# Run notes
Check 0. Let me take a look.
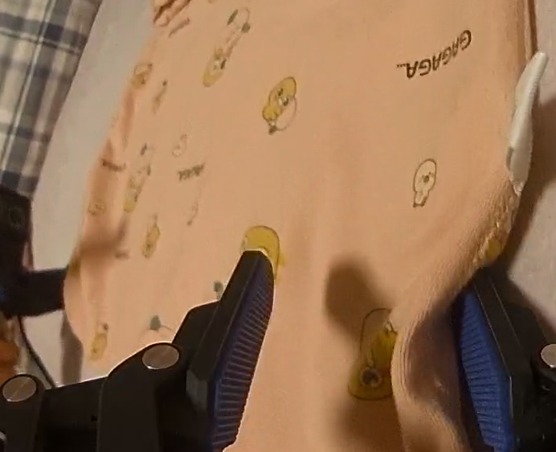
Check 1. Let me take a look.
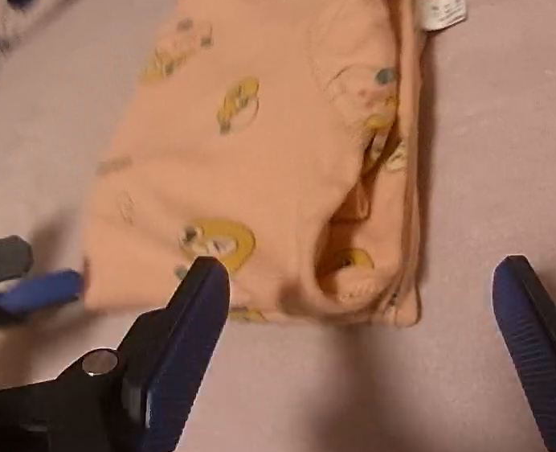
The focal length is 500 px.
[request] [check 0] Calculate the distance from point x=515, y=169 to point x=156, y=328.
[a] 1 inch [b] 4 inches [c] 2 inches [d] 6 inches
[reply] d
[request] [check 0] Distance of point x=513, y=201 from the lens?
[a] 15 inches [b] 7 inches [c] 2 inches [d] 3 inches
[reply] d
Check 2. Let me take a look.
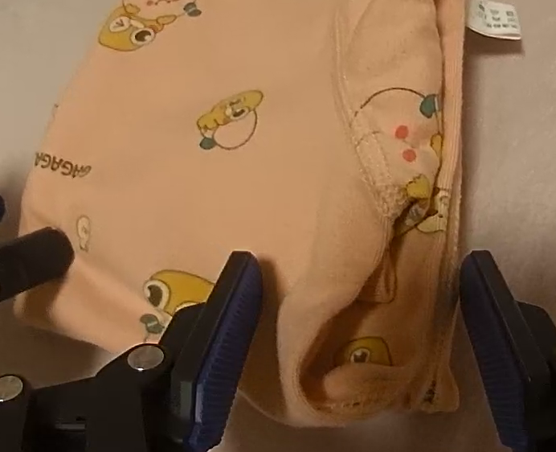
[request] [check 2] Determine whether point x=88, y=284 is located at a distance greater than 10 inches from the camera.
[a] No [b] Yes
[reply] a
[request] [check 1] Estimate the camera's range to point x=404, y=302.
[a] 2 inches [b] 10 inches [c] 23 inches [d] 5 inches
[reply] d
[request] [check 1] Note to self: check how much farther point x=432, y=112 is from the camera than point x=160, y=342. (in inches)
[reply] 2 inches.
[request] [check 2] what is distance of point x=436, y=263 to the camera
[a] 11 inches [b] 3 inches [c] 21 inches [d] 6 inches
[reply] b
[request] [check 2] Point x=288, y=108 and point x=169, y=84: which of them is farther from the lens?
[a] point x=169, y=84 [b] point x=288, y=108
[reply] a
